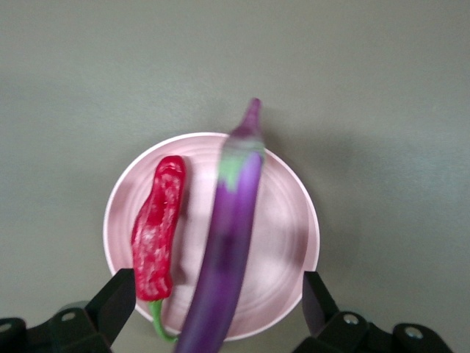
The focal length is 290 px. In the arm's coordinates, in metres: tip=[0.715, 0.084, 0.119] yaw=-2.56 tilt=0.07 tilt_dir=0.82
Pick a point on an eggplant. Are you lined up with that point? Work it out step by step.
Eggplant: at (228, 243)
Where the gripper would land: (230, 249)
Offset right in the picture ≈ -0.001 m
Offset up in the picture ≈ 0.004 m
Picture right, in the arm's axes = (cos(yaw), sin(yaw)) = (cos(-2.56), sin(-2.56)) = (-0.836, -0.549)
Picture up, in the arm's axes = (-sin(yaw), cos(yaw)) = (0.549, -0.836)
Move = offset right × picture right + offset up × picture up = -0.001 × (-0.836, -0.549) + 0.004 × (0.549, -0.836) = (0.003, -0.003) m
Target = tip + move = (0.715, 0.084) + (0.003, -0.003) = (0.718, 0.081) m
Length of the move = √(0.003² + (-0.003)²) = 0.004 m
Lined up (within 0.02 m)? 0.004 < 0.02, so yes
